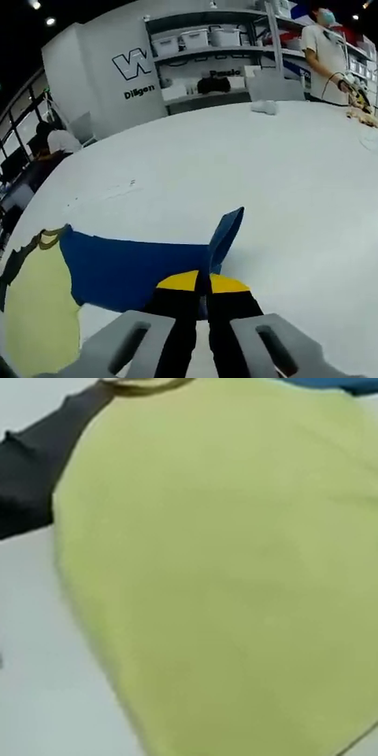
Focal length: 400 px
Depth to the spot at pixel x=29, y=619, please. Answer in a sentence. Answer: The spot at pixel x=29, y=619 sits 0.241m from the camera.
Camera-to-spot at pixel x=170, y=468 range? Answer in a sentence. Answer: The depth at the spot at pixel x=170, y=468 is 0.326m.
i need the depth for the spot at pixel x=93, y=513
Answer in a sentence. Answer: The camera is separated from the spot at pixel x=93, y=513 by 0.294m.
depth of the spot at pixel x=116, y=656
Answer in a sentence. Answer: The distance from the camera to the spot at pixel x=116, y=656 is 0.226m.
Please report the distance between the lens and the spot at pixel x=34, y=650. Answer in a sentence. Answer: In camera coordinates, the spot at pixel x=34, y=650 has a depth of 0.228m.
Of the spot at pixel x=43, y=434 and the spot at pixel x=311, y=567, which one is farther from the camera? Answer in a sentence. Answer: Of the spot at pixel x=311, y=567 and the spot at pixel x=43, y=434, the one farther from the camera is the spot at pixel x=43, y=434.
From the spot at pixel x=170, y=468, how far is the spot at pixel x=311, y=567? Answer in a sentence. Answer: In the real scene, the spot at pixel x=170, y=468 and the spot at pixel x=311, y=567 are separated by 0.145m, point to point.
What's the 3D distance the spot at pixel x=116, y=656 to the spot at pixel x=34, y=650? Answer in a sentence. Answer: As the crow flies, the spot at pixel x=116, y=656 to the spot at pixel x=34, y=650 is 0.052m.
